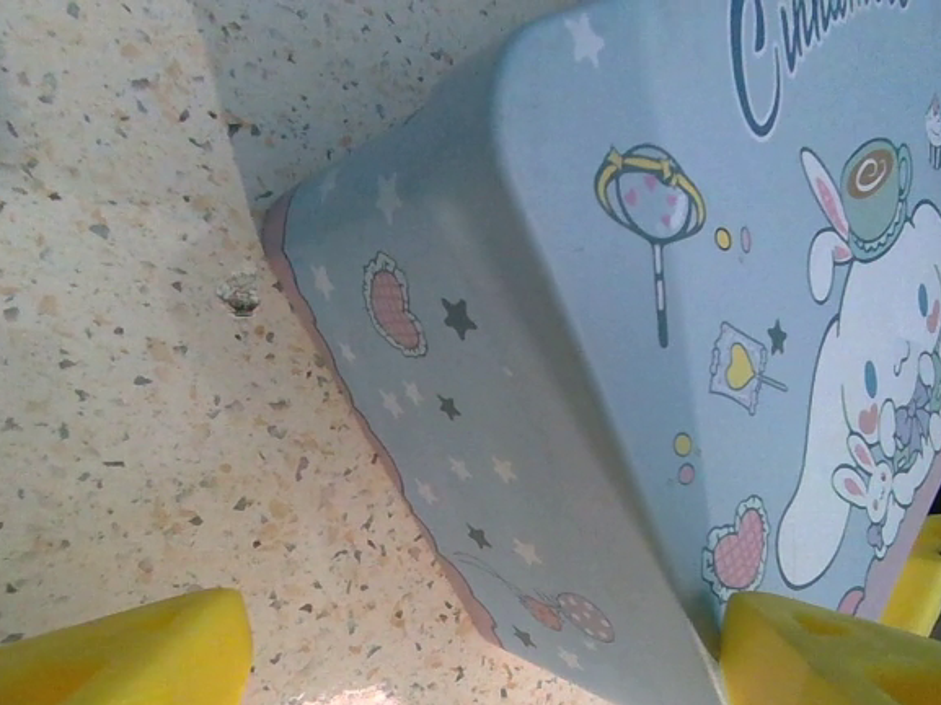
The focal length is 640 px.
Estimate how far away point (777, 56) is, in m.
0.100
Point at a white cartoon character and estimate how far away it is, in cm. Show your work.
Location: (891, 358)
Opposite edges: (870, 542), (895, 148)
Apparent size = sqrt((895 - 870)^2 + (542 - 148)^2) = 395 px
True size ≈ 8.2 cm
Distance = focal length * true size / apparent size = 640 * 8.2 / 395 = 13.3 cm
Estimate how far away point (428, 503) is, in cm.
13.4
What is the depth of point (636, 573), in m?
0.092
